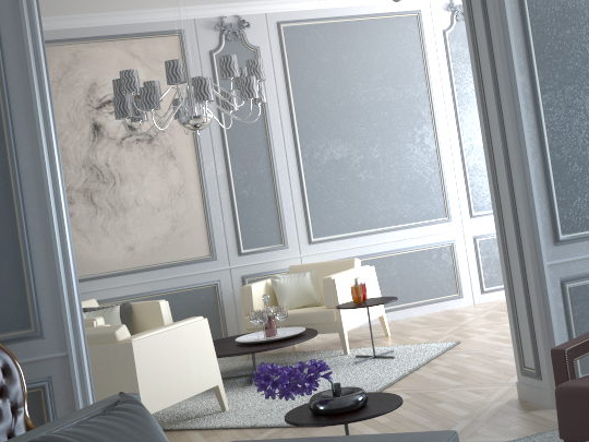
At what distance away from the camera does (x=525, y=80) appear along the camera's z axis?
174 inches

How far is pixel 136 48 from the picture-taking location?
7.58 meters

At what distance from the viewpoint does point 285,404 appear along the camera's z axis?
5422 mm

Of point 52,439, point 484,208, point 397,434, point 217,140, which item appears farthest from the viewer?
point 484,208

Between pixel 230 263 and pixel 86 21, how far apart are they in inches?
85.7

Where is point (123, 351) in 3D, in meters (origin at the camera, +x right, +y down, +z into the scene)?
(-0.85, 0.65, 4.95)

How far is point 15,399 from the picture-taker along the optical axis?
11.9 feet

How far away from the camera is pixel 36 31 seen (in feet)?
12.7

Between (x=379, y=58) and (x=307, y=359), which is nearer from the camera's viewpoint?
(x=307, y=359)

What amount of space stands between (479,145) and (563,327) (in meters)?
4.08

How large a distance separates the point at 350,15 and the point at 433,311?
2.60 m

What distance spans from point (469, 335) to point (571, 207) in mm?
2470

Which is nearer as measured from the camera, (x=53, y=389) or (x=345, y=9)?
(x=53, y=389)

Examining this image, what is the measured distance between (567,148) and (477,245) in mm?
3881

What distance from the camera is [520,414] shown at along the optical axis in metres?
4.44

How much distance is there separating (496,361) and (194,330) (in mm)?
1792

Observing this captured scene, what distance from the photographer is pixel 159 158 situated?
7.62 metres

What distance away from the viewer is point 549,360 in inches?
175

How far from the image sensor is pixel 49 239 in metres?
3.86

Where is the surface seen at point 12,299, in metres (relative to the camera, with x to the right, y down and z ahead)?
(-1.08, 0.30, 3.82)

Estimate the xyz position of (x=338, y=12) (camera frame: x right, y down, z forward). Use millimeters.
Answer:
(369, -1745, 8023)

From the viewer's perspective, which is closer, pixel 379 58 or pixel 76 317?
pixel 76 317

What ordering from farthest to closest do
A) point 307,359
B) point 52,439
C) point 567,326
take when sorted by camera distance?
point 307,359, point 567,326, point 52,439
